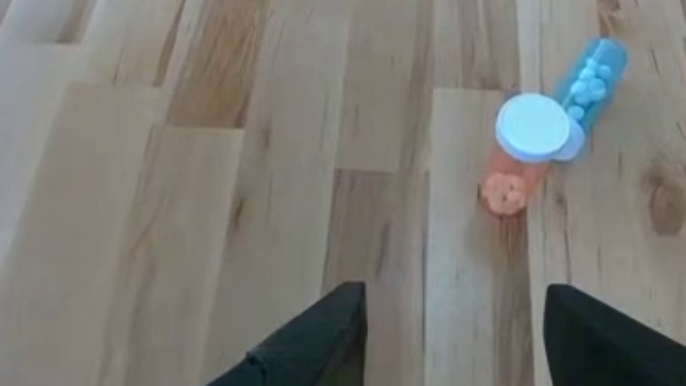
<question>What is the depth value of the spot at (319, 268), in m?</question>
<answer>0.255</answer>
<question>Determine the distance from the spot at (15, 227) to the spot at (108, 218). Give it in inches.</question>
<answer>1.5</answer>
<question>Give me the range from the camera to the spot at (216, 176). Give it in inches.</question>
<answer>10.9</answer>
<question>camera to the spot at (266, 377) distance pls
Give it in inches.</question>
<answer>2.7</answer>
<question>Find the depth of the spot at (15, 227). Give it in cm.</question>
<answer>27.2</answer>
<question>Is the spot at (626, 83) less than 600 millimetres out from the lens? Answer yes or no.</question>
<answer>Yes</answer>
